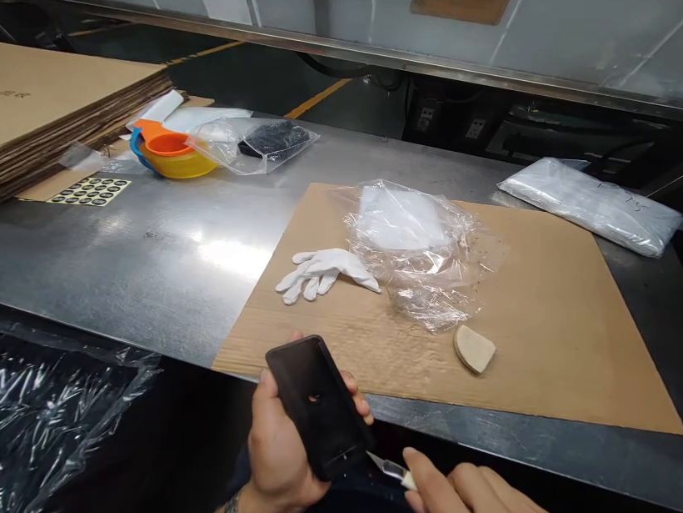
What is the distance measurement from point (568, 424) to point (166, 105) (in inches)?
38.15

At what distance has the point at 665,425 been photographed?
0.27 meters

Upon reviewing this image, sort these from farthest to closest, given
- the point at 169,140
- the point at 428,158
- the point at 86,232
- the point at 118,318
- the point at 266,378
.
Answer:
the point at 428,158 → the point at 169,140 → the point at 86,232 → the point at 118,318 → the point at 266,378

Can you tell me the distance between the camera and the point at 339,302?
0.36 meters

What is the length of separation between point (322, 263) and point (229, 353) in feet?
0.60

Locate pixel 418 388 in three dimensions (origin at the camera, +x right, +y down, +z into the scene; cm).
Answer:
(9.1, 20.2, 28.9)

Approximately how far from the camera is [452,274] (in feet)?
1.26

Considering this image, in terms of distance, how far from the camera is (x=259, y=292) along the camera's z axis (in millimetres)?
374

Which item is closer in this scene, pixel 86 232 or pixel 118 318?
pixel 118 318

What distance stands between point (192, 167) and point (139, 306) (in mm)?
349

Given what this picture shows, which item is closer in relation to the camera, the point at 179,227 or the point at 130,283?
the point at 130,283

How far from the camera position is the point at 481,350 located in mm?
299

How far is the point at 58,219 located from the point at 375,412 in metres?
0.60

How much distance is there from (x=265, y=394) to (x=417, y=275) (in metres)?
0.27

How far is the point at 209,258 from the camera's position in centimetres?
41.5

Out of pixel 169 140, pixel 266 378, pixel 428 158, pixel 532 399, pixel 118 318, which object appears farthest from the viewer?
pixel 428 158

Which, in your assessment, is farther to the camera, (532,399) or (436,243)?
(436,243)

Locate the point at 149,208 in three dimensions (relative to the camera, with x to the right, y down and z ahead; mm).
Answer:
(-318, -104, 482)

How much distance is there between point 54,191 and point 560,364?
85.3cm

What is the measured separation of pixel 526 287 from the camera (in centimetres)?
37.6

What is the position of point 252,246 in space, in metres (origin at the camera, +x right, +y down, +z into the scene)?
(-0.136, -0.019, 0.429)

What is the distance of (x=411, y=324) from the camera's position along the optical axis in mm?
338

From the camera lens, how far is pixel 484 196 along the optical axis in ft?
1.73
